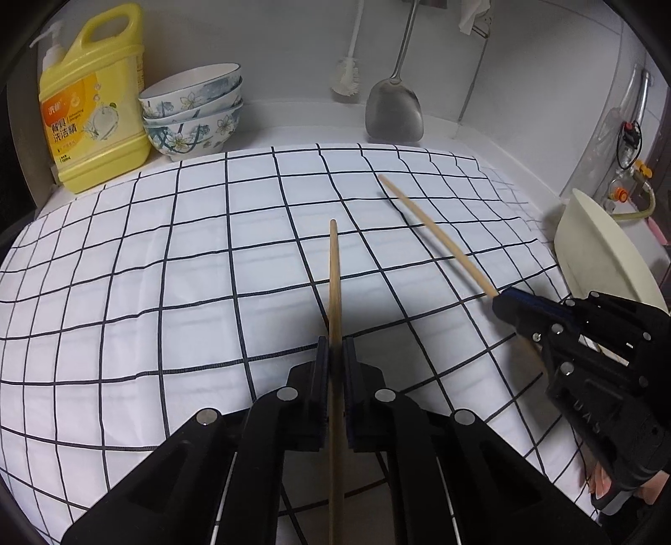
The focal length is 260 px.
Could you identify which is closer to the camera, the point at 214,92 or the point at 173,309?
the point at 173,309

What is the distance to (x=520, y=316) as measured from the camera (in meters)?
0.12

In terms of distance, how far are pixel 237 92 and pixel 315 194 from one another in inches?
5.71

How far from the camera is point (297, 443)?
64mm

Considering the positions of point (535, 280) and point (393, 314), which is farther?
point (535, 280)

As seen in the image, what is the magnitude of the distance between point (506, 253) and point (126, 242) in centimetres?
32.9

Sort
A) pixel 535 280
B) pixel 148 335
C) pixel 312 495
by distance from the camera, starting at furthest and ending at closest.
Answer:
pixel 535 280 > pixel 148 335 > pixel 312 495

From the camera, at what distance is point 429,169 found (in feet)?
0.87

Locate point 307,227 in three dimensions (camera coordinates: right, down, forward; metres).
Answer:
(-0.020, -0.038, 0.183)

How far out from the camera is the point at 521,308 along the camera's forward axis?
11.8 centimetres

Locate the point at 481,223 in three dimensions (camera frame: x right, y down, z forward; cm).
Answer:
(14.9, -5.8, 22.9)

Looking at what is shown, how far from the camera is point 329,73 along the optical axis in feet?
0.92

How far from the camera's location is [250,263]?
0.15 metres

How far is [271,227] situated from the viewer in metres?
0.18

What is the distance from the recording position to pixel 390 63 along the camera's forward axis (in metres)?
0.28

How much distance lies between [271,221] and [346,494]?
0.18 m

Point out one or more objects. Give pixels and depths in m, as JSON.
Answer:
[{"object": "checked cloth", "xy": [167, 273], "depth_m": 0.139}]

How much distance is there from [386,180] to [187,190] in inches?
7.25
